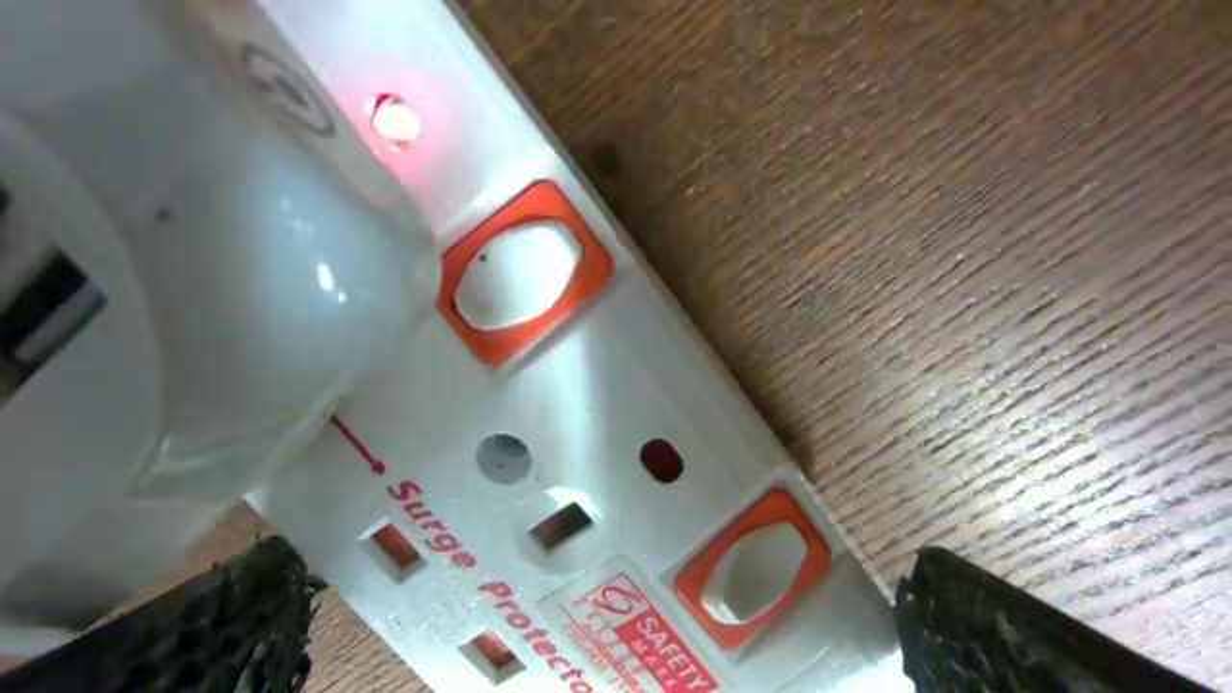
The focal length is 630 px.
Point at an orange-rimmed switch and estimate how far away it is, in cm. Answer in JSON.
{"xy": [516, 272], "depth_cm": 7.9}
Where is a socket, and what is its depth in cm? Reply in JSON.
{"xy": [561, 484], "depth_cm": 8.5}
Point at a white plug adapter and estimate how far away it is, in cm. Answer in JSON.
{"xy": [156, 289], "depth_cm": 4.5}
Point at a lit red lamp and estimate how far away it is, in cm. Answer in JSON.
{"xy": [395, 120], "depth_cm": 7.5}
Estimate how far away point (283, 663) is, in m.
0.089
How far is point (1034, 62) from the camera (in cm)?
9.2
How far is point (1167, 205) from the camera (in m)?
0.097
